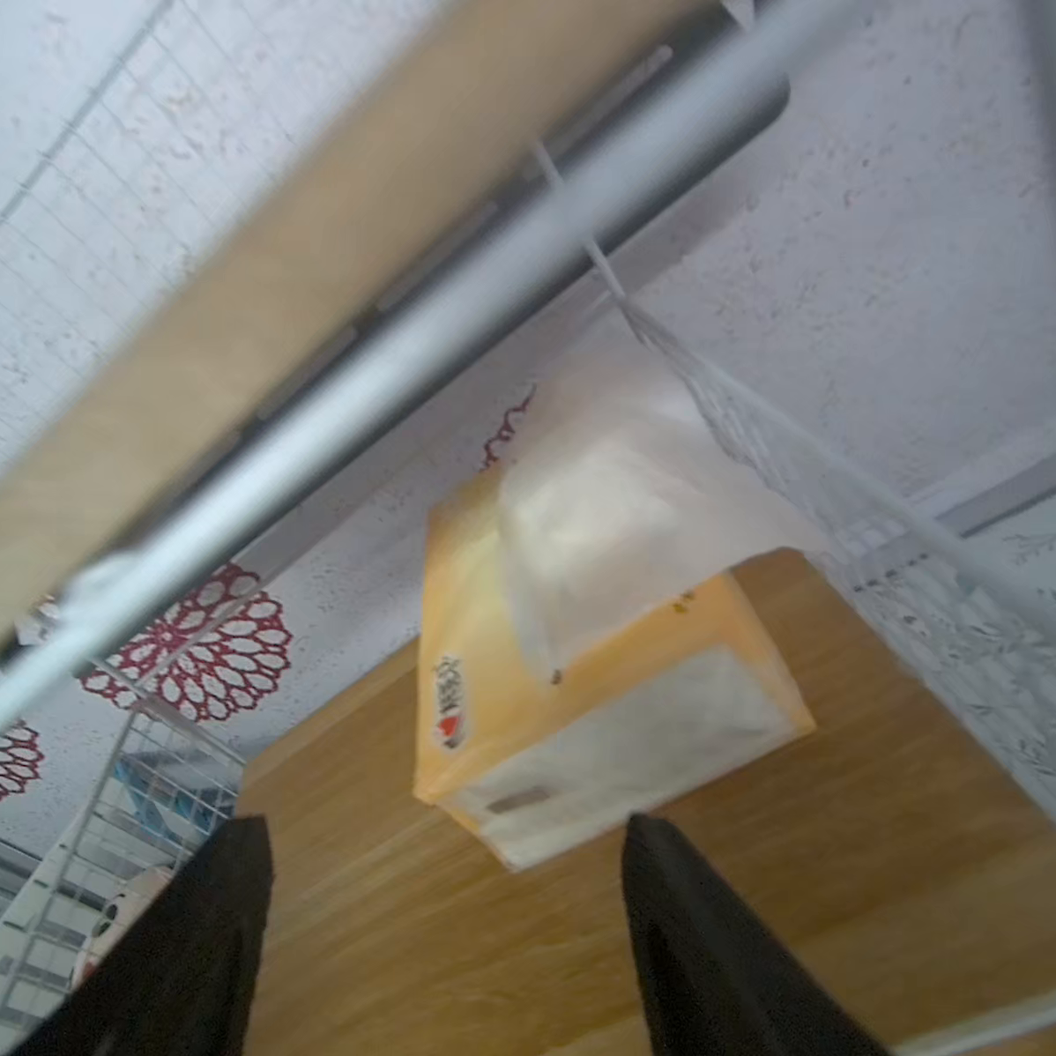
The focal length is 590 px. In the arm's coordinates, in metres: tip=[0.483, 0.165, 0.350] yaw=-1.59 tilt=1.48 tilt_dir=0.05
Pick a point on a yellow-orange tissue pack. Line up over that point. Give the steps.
Yellow-orange tissue pack: pixel (542, 754)
Where the gripper would land: (695, 1040)
Offset right in the image ≈ -0.003 m
Offset up in the image ≈ 0.045 m
Image right, in the arm's axes = (cos(yaw), sin(yaw)) = (cos(-1.59), sin(-1.59)) = (-0.019, -1.000)
Image up, in the arm's axes = (-sin(yaw), cos(yaw)) = (1.000, -0.019)
Move = offset right · image right + offset up · image up = -0.003 · (-0.019, -1.000) + 0.045 · (1.000, -0.019) = (0.045, 0.002) m
Goal = tip + move = (0.483, 0.165) + (0.045, 0.002) = (0.528, 0.167) m
Distance to move = √(0.045² + 0.002²) = 0.045 m
Already lined up (within 0.02 m)? 0.045 ≥ 0.02, so no
